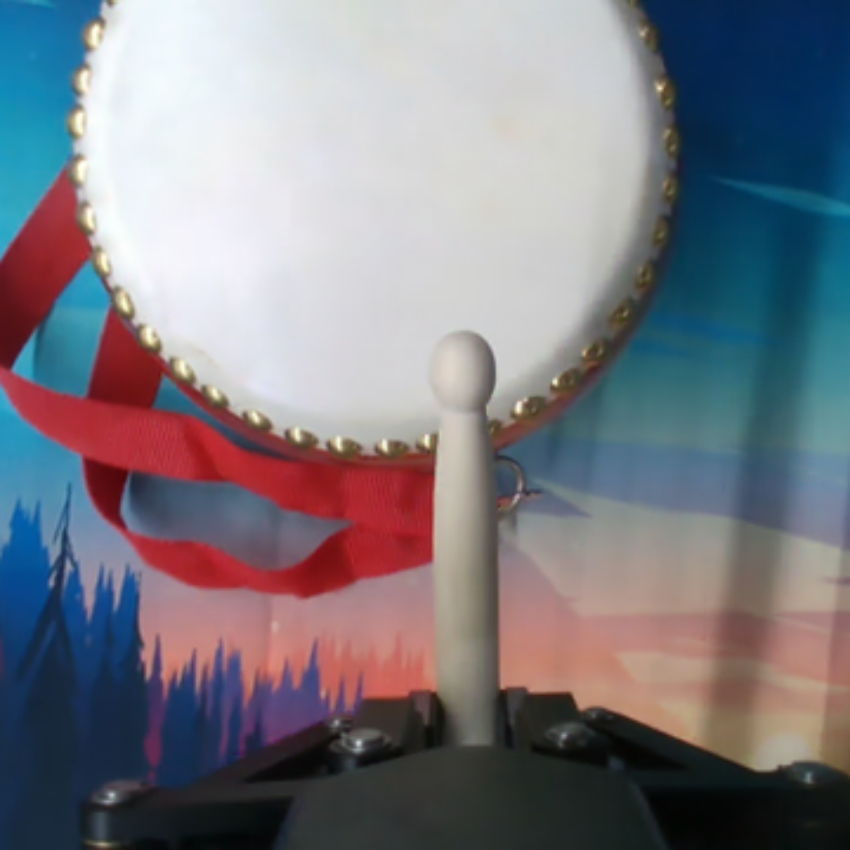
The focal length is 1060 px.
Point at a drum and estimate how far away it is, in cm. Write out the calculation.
Position in the image: (371, 168)
Edges: (86, 232), (669, 232)
Size in the image = 669 - 86 = 583 px
Real size: about 16.0 cm
Distance from the camera = focal length * real size / size in the image = 1060 * 16.0 / 583 = 29.1 cm
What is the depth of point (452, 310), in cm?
29.0
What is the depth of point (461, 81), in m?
0.285
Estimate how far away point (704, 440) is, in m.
0.410
